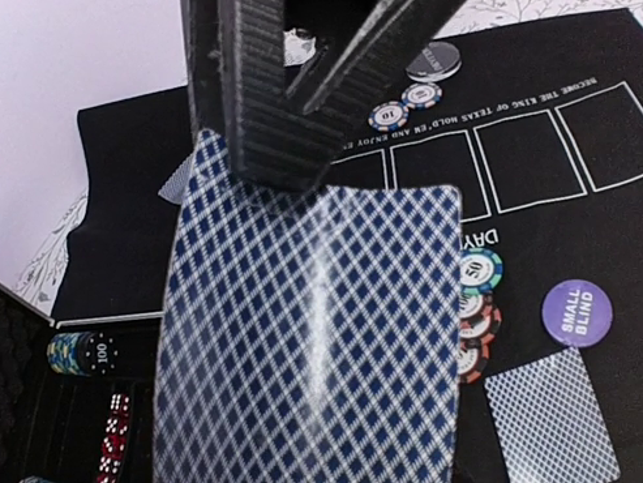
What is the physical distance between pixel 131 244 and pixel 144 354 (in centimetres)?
14.6

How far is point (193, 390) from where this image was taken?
0.072 meters

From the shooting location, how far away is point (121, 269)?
0.433 meters

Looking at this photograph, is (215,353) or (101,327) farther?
(101,327)

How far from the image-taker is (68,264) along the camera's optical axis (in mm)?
482

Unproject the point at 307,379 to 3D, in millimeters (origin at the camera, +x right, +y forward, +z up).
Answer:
(-3, 76, -24)

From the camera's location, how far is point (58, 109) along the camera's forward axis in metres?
0.510

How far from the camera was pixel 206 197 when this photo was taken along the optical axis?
84 millimetres

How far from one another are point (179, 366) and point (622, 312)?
26.7cm

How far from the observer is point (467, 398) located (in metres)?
0.247

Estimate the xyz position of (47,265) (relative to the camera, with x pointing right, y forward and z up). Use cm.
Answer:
(-36.0, 50.9, -3.3)

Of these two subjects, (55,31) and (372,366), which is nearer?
(372,366)

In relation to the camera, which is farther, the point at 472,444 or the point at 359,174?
the point at 359,174

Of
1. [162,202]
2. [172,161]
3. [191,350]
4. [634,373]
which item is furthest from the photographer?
[172,161]

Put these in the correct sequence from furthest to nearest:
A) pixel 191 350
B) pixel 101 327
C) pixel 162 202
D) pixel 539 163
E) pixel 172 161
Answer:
pixel 172 161, pixel 162 202, pixel 101 327, pixel 539 163, pixel 191 350

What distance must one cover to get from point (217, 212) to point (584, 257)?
10.48 inches

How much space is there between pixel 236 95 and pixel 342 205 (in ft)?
0.103

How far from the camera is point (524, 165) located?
0.322 meters

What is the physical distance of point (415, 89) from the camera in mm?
416

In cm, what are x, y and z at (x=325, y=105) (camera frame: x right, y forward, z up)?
(0.1, 8.2, 2.6)

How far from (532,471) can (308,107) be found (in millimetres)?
233

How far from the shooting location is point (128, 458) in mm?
296

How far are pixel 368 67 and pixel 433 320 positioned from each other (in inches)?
1.99
